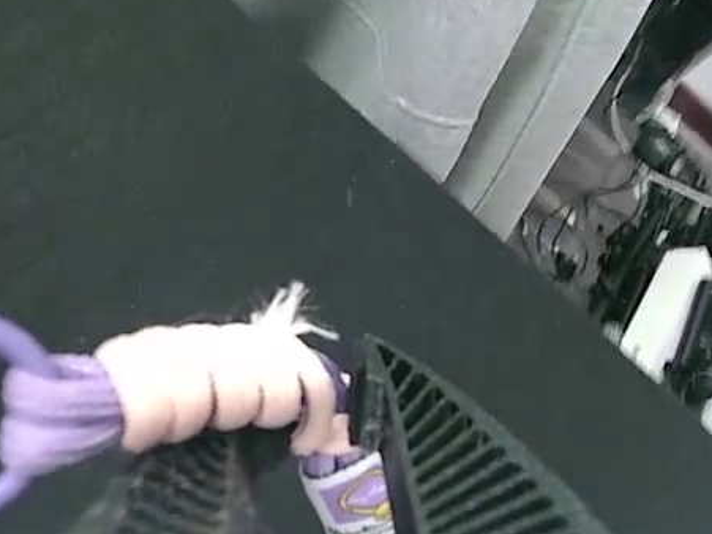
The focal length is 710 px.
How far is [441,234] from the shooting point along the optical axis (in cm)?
29.8

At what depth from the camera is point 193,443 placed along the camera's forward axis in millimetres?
103

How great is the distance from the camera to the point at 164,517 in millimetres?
93

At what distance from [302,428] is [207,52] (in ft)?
0.692

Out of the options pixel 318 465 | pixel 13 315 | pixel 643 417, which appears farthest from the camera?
pixel 643 417

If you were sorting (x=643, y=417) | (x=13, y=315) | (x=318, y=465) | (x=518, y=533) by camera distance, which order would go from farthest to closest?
1. (x=643, y=417)
2. (x=13, y=315)
3. (x=318, y=465)
4. (x=518, y=533)

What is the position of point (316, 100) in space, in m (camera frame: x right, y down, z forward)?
(-0.016, -0.069, 0.296)

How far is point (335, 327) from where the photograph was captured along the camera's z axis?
0.268 m

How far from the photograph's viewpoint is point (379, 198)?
293 mm

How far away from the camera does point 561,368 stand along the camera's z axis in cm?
29.9

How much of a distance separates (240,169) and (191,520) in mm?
195

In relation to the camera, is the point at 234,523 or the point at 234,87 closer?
the point at 234,523

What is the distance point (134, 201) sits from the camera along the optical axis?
256mm

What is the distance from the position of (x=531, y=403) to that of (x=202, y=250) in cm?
14.3

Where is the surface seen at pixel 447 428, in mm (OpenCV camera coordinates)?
(13, 23, 101)

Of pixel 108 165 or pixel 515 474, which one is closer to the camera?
pixel 515 474

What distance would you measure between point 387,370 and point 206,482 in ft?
0.107

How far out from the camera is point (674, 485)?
301 mm

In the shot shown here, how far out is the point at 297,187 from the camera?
28.1cm

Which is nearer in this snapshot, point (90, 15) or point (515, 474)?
point (515, 474)

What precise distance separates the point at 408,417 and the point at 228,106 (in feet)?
0.666

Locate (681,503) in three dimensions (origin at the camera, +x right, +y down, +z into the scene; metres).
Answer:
(0.136, 0.099, 0.299)

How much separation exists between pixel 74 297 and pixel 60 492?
60 mm
